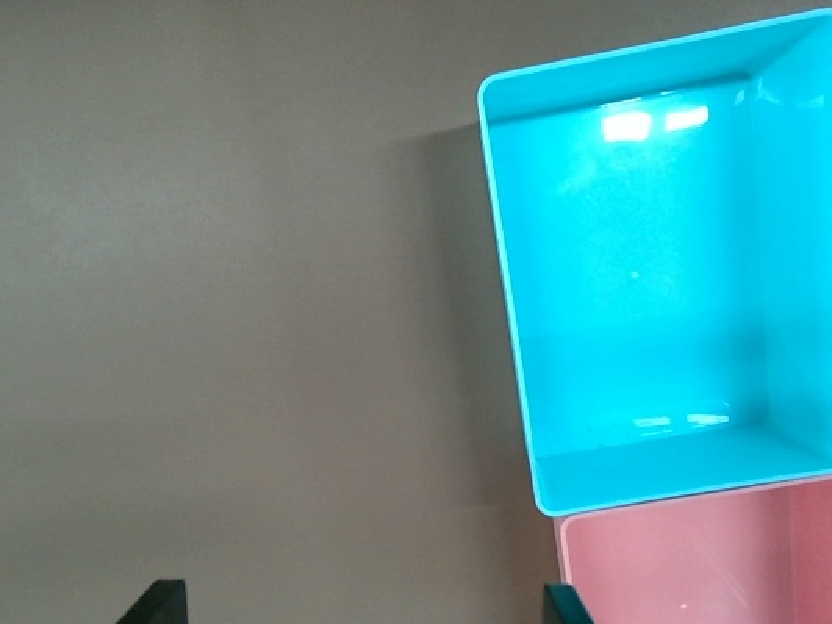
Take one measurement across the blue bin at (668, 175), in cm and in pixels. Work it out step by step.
Actual size ≈ 31.7 cm
Opposite edges: (658, 43), (723, 489)
Size in pixels = √((723 - 658)² + (489 - 43)²) = 451 px
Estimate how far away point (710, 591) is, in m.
0.578
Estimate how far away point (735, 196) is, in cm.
50.5
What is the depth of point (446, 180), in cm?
50.7
